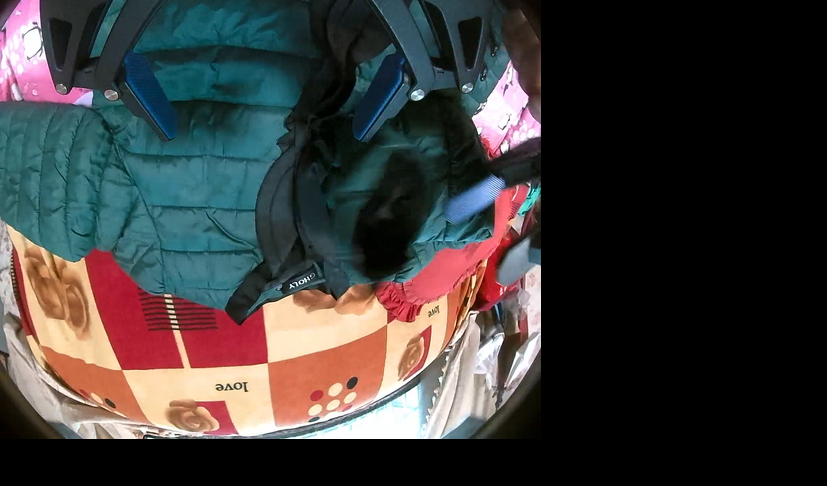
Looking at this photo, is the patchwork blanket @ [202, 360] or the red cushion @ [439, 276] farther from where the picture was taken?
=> The red cushion
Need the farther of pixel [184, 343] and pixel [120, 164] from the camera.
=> Pixel [184, 343]
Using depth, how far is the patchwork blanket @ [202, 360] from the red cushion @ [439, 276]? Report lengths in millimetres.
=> 455 mm
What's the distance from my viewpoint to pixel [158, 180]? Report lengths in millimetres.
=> 178 mm
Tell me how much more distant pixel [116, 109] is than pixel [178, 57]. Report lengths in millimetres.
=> 22 mm
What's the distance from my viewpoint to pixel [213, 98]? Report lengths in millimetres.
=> 152 mm
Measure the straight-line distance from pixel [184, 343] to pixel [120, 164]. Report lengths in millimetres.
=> 270 mm
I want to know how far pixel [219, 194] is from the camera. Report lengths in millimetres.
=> 197 mm
